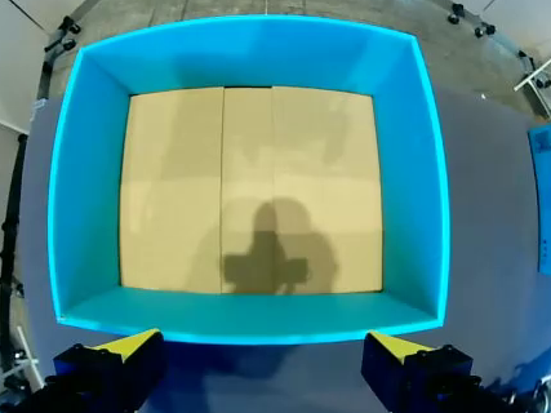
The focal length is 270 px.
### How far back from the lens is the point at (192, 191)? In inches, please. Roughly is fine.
13 in

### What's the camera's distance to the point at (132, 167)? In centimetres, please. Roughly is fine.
34 cm

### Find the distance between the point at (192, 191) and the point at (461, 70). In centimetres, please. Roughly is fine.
180 cm

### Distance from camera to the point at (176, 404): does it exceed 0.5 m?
No

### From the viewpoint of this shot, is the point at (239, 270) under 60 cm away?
Yes

